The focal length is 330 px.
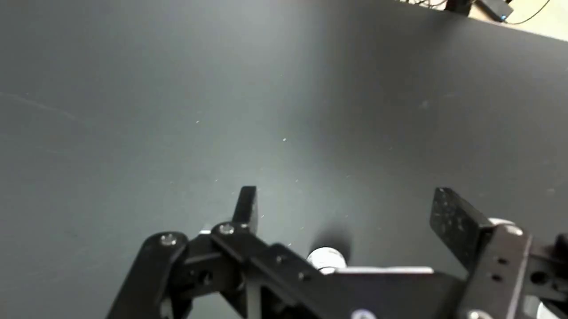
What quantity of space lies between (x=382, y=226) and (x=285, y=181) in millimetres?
151

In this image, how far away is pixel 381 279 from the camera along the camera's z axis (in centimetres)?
9.3

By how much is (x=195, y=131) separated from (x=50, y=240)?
273mm

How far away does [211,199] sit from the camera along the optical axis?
464 mm

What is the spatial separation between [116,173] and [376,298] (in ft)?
1.516

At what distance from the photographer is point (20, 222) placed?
1.561 ft

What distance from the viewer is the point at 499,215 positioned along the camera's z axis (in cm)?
45.1

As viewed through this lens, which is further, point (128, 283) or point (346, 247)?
point (346, 247)

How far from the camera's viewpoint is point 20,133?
18.06 inches

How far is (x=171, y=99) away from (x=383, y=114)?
0.948 ft

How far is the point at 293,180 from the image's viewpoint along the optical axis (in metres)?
0.456

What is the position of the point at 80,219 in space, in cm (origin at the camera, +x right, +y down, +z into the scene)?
(-29.9, 8.6, 47.4)

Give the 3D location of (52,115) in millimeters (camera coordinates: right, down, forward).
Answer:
(-325, -63, 454)

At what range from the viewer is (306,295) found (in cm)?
7.8

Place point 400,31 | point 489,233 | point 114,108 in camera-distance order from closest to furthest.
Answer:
1. point 489,233
2. point 400,31
3. point 114,108

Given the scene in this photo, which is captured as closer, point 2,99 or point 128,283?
point 128,283

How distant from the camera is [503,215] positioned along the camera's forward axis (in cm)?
45.1

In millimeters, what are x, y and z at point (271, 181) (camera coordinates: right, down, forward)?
(-20, 29, 457)

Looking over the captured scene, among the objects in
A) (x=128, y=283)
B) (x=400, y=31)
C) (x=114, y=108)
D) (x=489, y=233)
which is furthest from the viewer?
(x=114, y=108)

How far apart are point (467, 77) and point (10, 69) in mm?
615

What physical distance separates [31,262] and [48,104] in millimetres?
238

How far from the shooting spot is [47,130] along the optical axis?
18.01 inches
